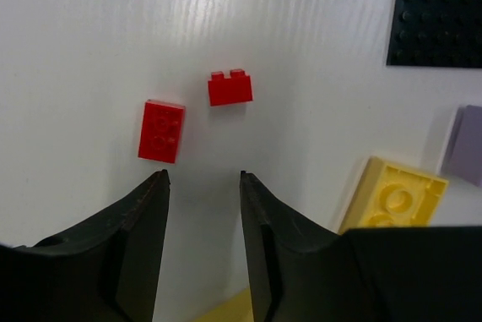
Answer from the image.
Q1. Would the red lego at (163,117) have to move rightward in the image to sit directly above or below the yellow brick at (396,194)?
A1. Yes.

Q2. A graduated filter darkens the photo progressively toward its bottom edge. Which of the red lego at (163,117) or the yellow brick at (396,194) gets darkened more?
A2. The yellow brick.

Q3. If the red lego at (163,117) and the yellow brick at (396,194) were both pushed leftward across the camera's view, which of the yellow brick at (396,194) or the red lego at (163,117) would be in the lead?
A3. The red lego.

